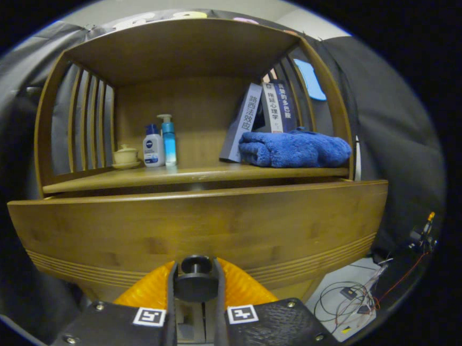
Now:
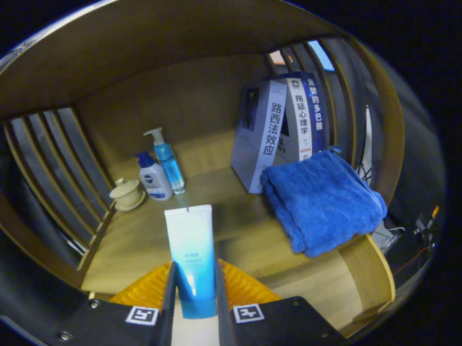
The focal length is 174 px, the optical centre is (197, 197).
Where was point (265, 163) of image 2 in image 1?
[243, 132]
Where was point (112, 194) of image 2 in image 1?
[115, 152]
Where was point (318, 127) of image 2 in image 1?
[287, 116]
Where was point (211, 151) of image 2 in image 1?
[204, 143]
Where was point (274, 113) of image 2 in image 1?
[251, 102]
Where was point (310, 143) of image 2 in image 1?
[280, 127]
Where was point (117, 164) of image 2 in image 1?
[127, 138]
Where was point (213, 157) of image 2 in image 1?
[205, 149]
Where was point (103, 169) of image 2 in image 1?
[115, 139]
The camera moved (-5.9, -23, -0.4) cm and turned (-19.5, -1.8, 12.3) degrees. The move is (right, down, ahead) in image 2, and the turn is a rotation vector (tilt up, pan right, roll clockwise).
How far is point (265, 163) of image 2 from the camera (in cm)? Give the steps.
In image 1: (243, 132)
Lens distortion: too large to triangulate
Depth ~ 29.9 cm
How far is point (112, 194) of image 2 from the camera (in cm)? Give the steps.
In image 1: (115, 152)
Lens distortion: too large to triangulate
Depth ~ 39.3 cm
